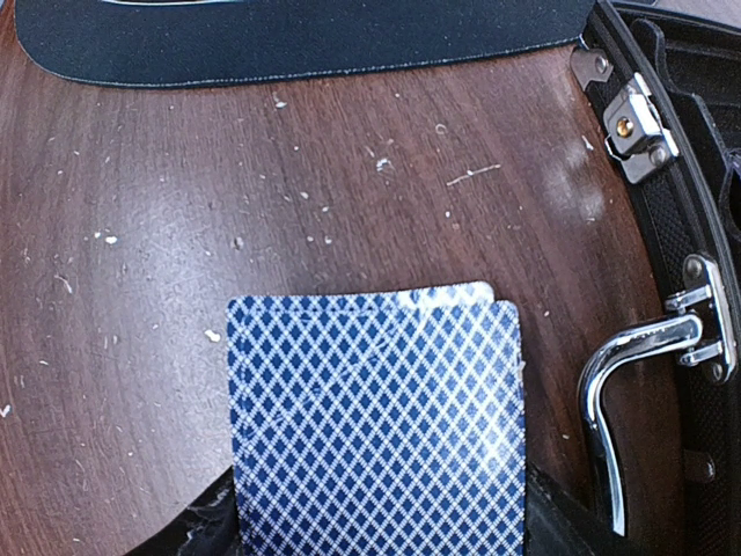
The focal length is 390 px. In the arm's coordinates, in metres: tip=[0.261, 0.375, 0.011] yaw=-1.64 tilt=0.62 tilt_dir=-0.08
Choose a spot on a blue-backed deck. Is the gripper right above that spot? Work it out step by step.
Blue-backed deck: at (376, 430)
Going straight down, the gripper lands at: (382, 486)
Gap right in the picture: about -0.001 m
Gap up in the picture: about 0.019 m
Picture right, in the arm's axes = (cos(yaw), sin(yaw)) = (cos(-1.64), sin(-1.64)) = (-0.069, -0.998)
Picture up, in the arm's axes = (-sin(yaw), cos(yaw)) = (0.998, -0.069)
Move = gap right * picture right + gap up * picture up = -0.001 * (-0.069, -0.998) + 0.019 * (0.998, -0.069) = (0.019, 0.000) m
Goal = tip + move = (0.261, 0.375) + (0.019, 0.000) = (0.280, 0.375) m
Length of the move = sqrt(0.019^2 + 0.000^2) = 0.019 m
Lined up (within 0.02 m)? 0.019 < 0.02, so yes
